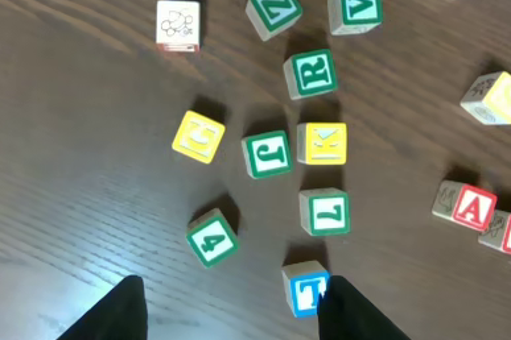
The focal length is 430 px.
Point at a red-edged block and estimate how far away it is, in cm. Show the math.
Position in the image: (474, 206)
Endpoints: (467, 225), (481, 190)
Size in the image = sqrt((481 - 467)**2 + (225 - 190)**2) = 38 px
True size ~ 2.9 cm
Depth = focal length * true size / size in the image = 430 * 2.9 / 38 = 32.8 cm
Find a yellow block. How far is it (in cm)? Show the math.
Position in the image: (196, 140)
Endpoints: (178, 128), (218, 146)
Size in the image = sqrt((218 - 178)**2 + (146 - 128)**2) = 44 px
True size ~ 3.1 cm
Depth = focal length * true size / size in the image = 430 * 3.1 / 44 = 30.3 cm
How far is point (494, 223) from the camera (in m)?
0.342
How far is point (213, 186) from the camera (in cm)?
33.8
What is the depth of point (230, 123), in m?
0.337
